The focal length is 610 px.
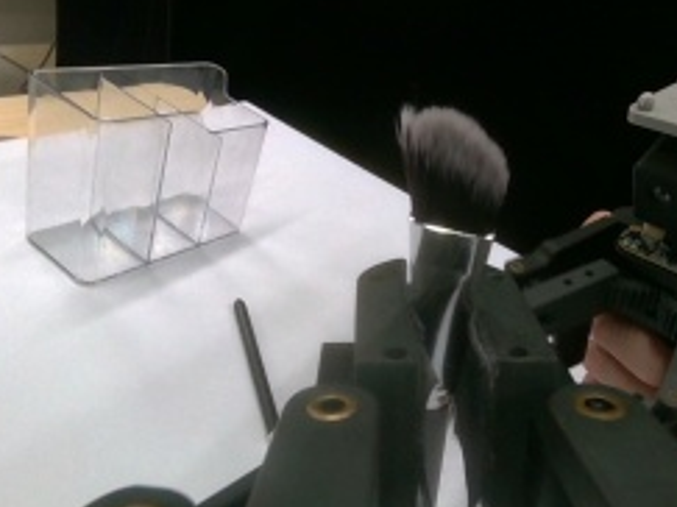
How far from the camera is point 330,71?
105.5 cm

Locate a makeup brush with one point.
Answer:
(449,238)

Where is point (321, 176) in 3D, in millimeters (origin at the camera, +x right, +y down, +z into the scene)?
(-14, -69, 556)

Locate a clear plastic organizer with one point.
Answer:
(137, 171)

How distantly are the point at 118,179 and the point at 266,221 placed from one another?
15.4 cm

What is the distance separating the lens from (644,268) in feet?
0.75

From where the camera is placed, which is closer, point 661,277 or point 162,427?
point 661,277

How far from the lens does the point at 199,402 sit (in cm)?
30.0

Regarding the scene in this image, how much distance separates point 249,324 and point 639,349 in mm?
207

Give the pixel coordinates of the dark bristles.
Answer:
(452,162)

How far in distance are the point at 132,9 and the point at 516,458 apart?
132.6 centimetres

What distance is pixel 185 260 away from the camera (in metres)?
0.39

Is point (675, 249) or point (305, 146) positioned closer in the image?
point (675, 249)

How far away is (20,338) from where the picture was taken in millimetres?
301

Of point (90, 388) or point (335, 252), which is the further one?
point (335, 252)

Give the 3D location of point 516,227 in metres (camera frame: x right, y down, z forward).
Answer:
(0.289, -0.043, 0.963)

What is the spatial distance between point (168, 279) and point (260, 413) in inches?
4.41

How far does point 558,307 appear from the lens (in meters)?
0.23

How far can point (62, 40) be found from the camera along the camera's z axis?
132.2 cm

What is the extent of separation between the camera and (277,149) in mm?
575
